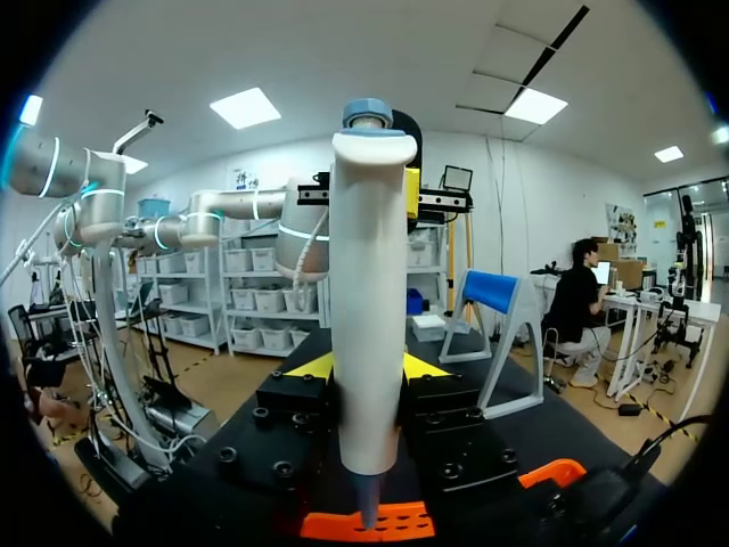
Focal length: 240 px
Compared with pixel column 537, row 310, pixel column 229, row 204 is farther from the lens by 1.1 feet.
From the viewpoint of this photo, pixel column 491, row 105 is 6.2 feet away.
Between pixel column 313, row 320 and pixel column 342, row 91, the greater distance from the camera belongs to pixel column 313, row 320.
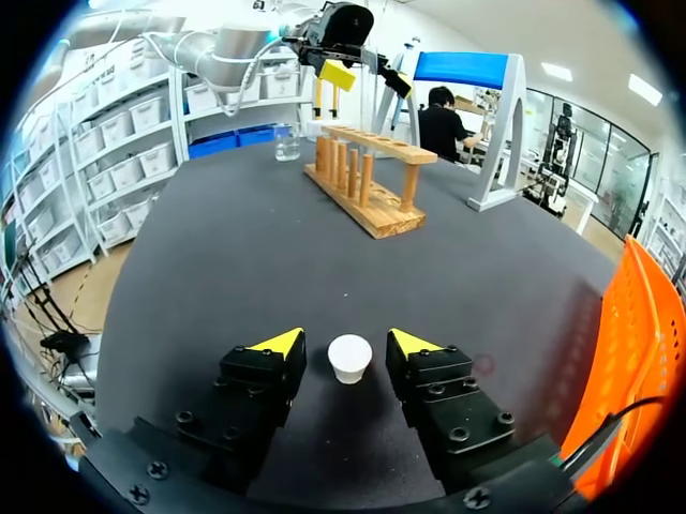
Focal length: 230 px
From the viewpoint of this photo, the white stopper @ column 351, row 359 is 0.3 feet away.
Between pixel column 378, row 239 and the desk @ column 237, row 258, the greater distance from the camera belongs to pixel column 378, row 239.
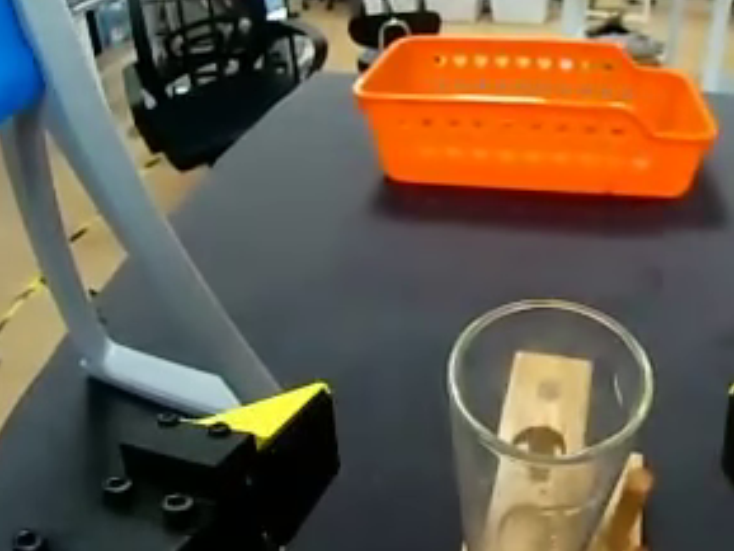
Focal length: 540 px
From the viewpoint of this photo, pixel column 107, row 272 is 5.8 feet away.
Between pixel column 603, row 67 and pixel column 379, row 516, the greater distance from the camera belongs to pixel column 603, row 67.
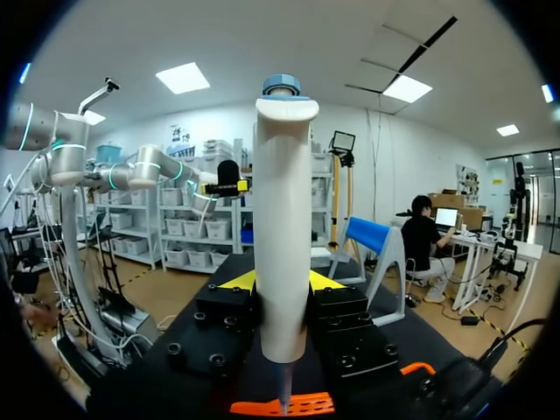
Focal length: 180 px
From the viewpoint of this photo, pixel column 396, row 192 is 9.0 feet away.
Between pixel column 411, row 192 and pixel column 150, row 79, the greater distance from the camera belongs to pixel column 411, row 192.
